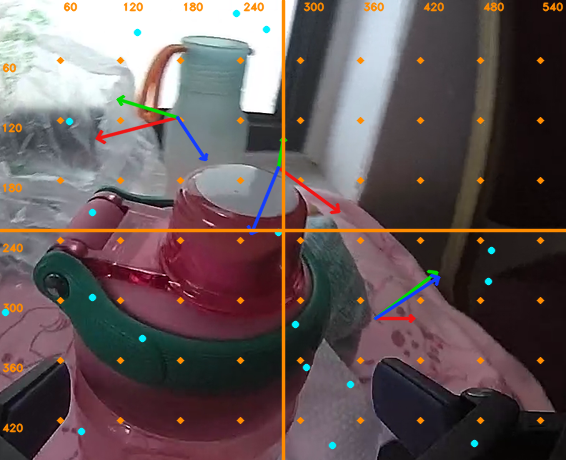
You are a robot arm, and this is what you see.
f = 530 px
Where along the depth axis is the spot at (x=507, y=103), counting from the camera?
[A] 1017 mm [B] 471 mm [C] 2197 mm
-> B
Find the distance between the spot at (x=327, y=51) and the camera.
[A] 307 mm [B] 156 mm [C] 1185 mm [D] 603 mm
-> D
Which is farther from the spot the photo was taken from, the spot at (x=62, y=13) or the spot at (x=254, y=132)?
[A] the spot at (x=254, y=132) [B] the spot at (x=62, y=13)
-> A
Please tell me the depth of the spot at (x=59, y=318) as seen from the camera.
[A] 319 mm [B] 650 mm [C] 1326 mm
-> A
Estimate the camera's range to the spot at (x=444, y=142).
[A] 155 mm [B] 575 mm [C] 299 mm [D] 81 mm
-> B
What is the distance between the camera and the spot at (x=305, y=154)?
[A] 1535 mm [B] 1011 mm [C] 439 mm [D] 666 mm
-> D
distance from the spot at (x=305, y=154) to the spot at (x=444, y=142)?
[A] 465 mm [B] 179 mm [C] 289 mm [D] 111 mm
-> B
